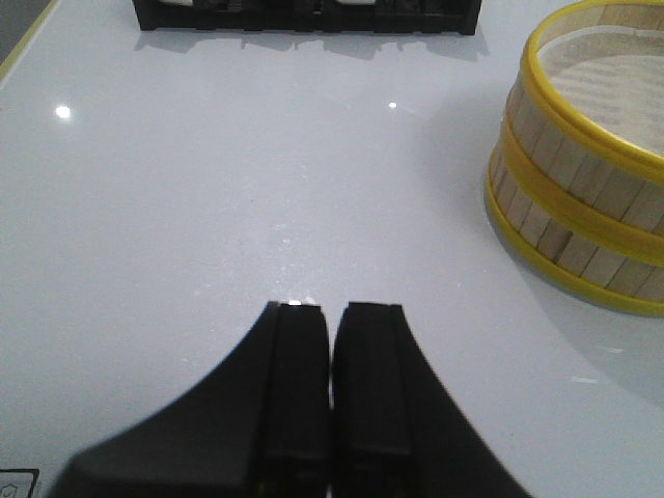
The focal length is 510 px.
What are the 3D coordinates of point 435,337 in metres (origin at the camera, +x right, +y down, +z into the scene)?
(0.071, 0.077, 0.352)

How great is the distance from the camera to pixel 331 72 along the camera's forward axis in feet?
1.853

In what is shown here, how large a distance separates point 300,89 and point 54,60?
0.280 metres

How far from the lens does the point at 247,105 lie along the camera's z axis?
1.715 feet

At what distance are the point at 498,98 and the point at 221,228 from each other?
323 millimetres

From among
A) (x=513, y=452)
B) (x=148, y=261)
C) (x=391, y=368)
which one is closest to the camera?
(x=391, y=368)

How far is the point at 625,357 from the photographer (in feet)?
1.132

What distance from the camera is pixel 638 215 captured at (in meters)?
0.310

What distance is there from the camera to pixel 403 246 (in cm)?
40.4

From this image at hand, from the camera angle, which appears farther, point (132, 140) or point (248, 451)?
point (132, 140)

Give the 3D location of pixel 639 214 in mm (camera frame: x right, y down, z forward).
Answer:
(185, -7, 310)

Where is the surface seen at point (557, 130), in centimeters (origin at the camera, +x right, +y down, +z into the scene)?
(14.2, -6.1, 32.4)

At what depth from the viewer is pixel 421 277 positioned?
38.5 cm

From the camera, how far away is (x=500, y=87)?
0.549 metres

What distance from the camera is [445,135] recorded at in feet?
1.627

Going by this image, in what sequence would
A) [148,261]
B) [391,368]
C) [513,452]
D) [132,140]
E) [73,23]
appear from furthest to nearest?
[73,23] > [132,140] > [148,261] > [513,452] > [391,368]

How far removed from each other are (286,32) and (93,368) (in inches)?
17.49

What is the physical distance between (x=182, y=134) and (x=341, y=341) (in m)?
0.429

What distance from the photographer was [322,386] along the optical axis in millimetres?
87

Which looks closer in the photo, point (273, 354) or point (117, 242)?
point (273, 354)

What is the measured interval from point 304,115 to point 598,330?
12.67 inches

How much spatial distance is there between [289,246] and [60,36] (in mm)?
424
